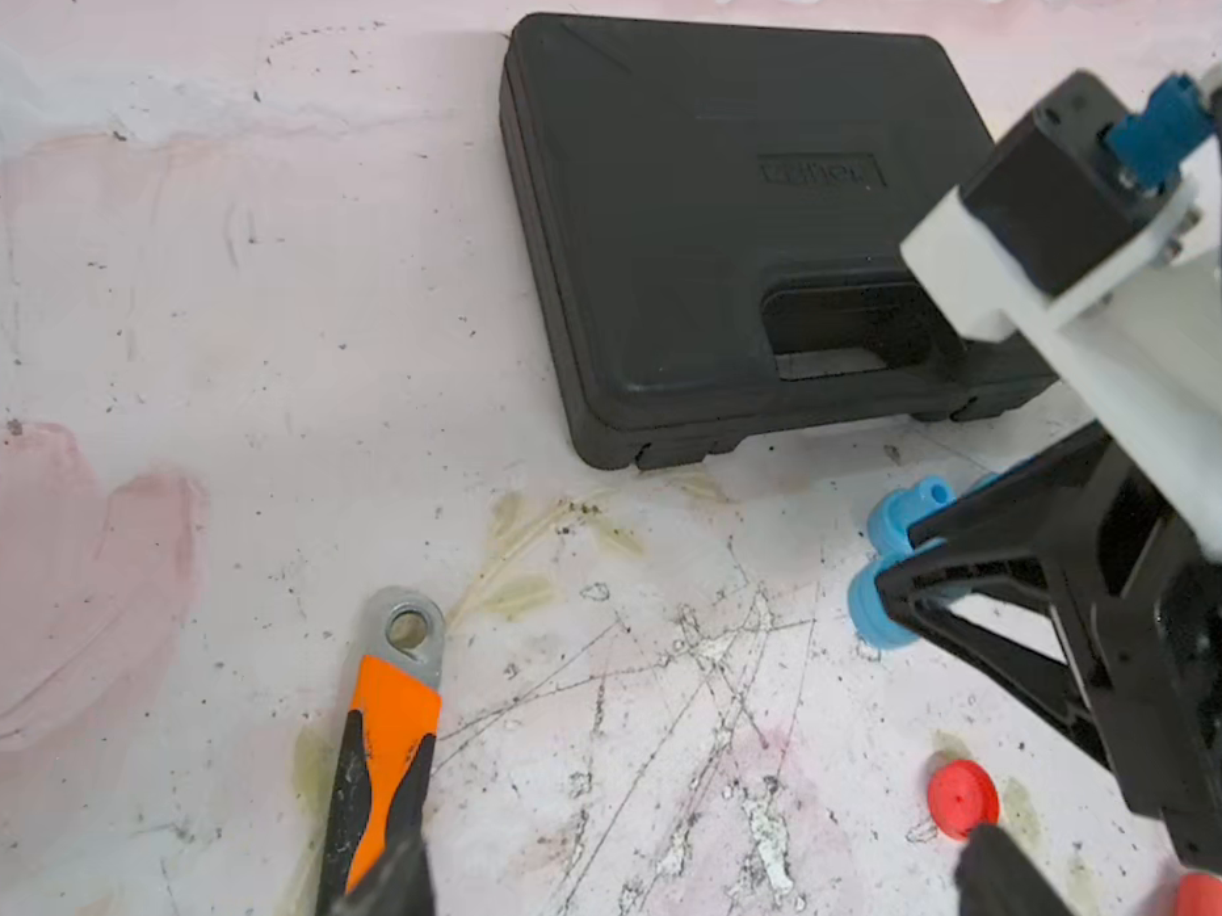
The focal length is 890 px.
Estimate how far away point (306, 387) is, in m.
0.337
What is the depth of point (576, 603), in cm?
32.9
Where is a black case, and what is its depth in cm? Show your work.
Location: (729, 164)
Opposite edges: (741, 27), (803, 425)
Apparent size = √((803 − 741)² + (425 − 27)²) = 403 px
True size ≈ 18.2 cm
Depth = focal length × true size ÷ apparent size = 890 × 18.2 ÷ 403 = 40.2 cm
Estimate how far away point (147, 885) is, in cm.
25.2
